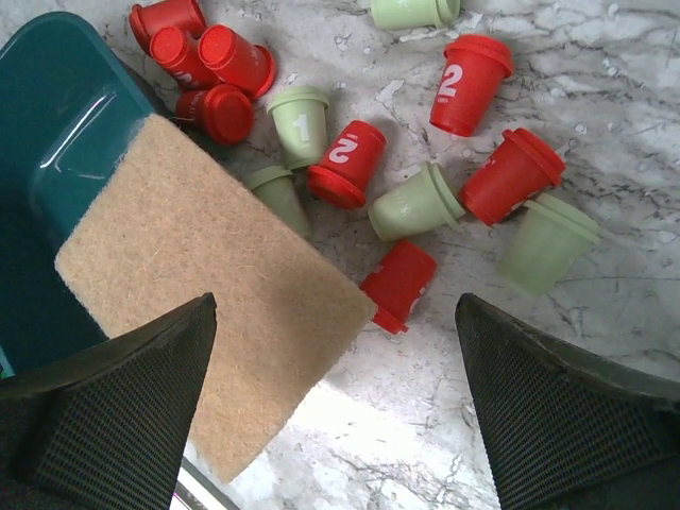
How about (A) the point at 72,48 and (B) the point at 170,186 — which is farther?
(A) the point at 72,48

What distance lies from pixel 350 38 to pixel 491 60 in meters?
0.097

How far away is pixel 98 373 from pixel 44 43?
10.92 inches

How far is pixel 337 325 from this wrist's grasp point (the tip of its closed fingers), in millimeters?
16

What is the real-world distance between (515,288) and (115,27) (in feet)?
1.145

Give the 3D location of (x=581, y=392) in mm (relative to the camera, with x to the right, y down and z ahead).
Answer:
(42, 24, 73)

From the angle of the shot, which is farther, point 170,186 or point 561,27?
point 561,27

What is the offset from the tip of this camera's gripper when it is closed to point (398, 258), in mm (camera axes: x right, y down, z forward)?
(34, -17, 60)

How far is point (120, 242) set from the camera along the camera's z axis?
0.203 metres

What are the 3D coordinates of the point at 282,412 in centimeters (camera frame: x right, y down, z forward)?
(-2.4, 6.2, 16.6)

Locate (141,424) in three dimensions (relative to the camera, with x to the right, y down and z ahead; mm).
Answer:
(-45, 38, 94)

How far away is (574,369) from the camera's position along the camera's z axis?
0.269 feet

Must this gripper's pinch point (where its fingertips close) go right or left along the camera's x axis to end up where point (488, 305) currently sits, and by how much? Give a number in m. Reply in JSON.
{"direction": "right", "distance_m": 0.052}

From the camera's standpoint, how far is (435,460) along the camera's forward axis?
217mm

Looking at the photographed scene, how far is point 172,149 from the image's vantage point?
0.197 m

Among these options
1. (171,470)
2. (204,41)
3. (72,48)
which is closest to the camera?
(171,470)

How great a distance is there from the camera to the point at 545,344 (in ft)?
0.317

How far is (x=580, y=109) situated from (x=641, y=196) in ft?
0.172

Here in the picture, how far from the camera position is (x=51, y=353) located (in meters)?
0.254

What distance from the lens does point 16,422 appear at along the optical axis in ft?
0.189

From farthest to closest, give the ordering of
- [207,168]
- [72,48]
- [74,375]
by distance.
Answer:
[72,48] → [207,168] → [74,375]

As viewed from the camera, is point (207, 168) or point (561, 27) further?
point (561, 27)

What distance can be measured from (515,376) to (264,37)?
0.267 metres

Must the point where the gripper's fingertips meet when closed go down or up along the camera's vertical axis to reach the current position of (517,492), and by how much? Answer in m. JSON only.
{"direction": "down", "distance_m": 0.038}

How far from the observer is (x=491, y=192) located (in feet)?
0.644

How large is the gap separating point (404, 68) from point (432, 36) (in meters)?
0.024

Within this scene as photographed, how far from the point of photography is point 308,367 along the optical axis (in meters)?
0.165
